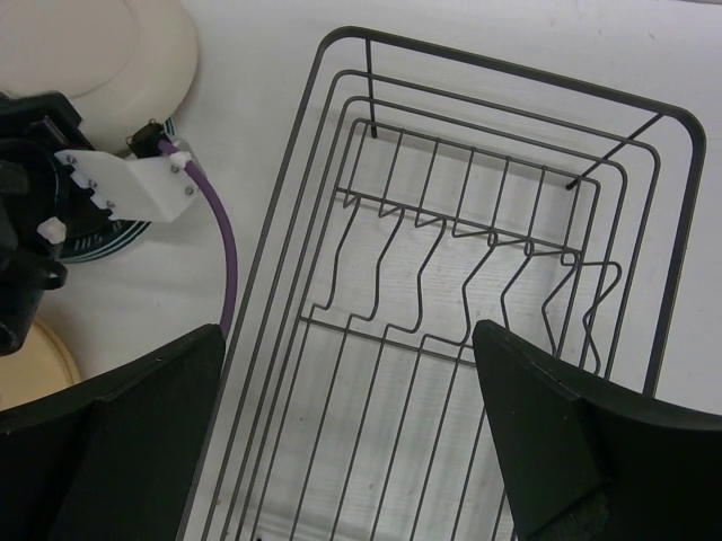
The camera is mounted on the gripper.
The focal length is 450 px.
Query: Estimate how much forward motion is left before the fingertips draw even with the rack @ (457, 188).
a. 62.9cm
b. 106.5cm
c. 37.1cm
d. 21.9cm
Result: d
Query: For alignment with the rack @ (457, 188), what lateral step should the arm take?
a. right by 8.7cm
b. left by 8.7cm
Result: a
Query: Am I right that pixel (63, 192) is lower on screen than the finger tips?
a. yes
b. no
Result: b
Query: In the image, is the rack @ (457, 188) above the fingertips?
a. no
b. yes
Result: b
